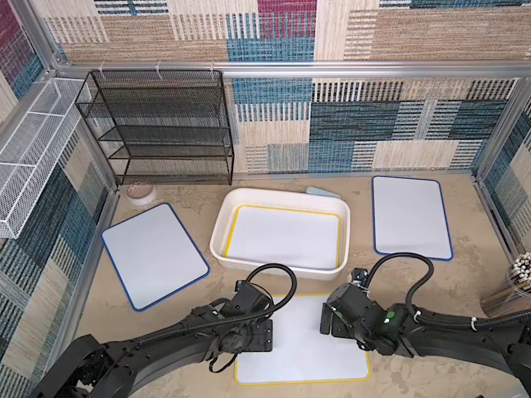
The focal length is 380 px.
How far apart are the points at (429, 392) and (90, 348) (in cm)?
69.3
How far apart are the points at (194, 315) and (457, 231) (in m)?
0.798
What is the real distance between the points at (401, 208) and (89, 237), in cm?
92.9
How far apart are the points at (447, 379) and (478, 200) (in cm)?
57.3
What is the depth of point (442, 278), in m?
0.997
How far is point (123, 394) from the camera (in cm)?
43.2
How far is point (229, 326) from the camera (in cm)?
64.5
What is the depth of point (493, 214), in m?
1.186
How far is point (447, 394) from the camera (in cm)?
82.3
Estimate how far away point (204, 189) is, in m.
1.207
